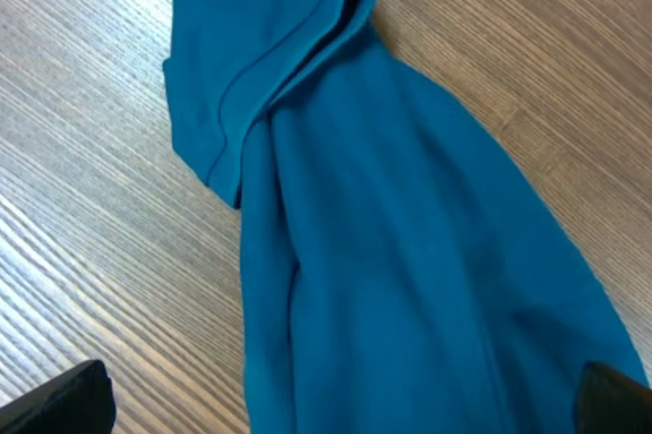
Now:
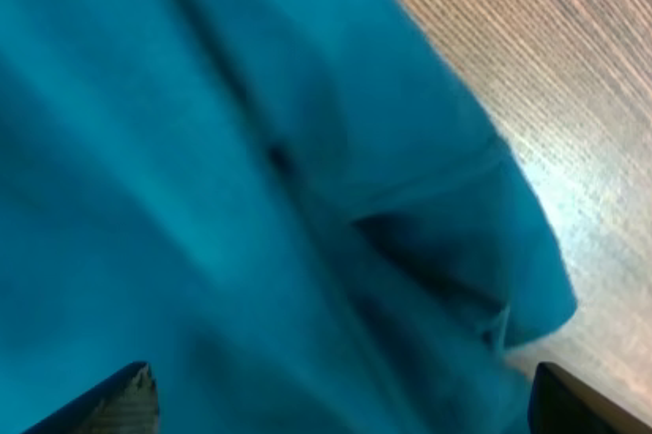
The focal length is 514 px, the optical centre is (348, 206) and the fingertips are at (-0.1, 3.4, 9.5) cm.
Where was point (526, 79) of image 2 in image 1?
[630, 258]
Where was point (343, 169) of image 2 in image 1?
[503, 289]
